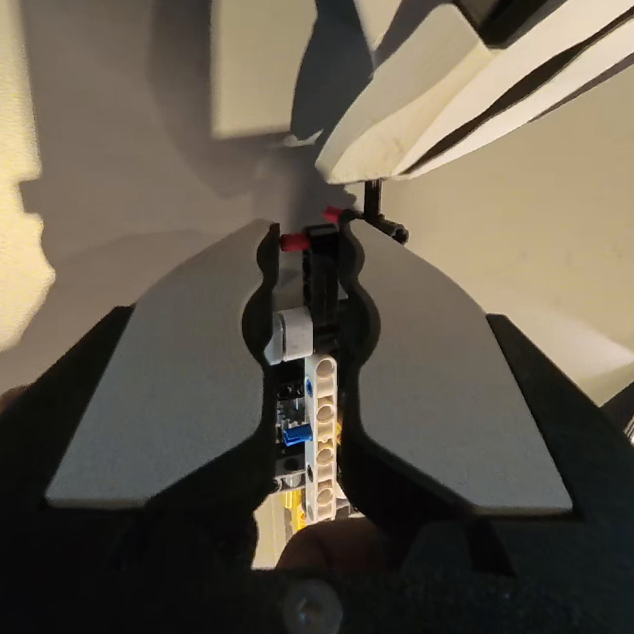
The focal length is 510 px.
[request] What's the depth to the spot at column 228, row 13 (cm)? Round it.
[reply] ~14 cm.
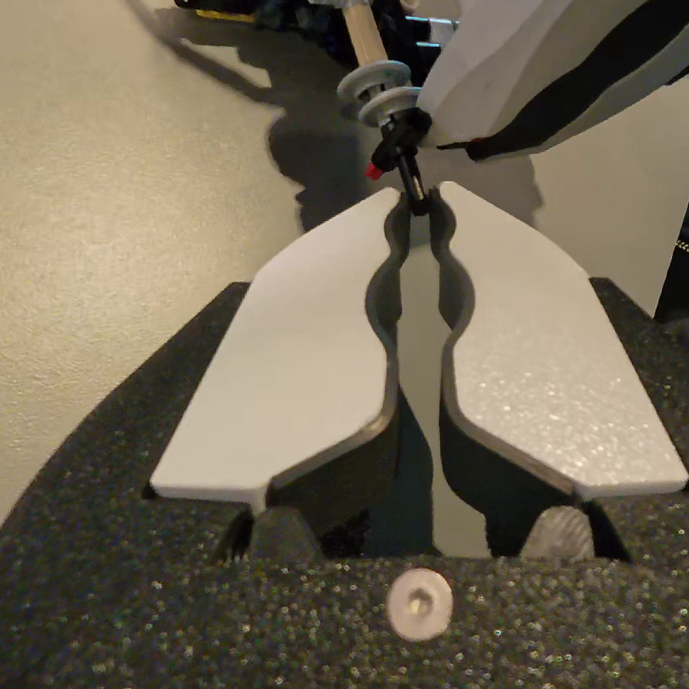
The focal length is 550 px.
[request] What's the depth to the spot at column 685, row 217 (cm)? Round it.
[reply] ~27 cm.
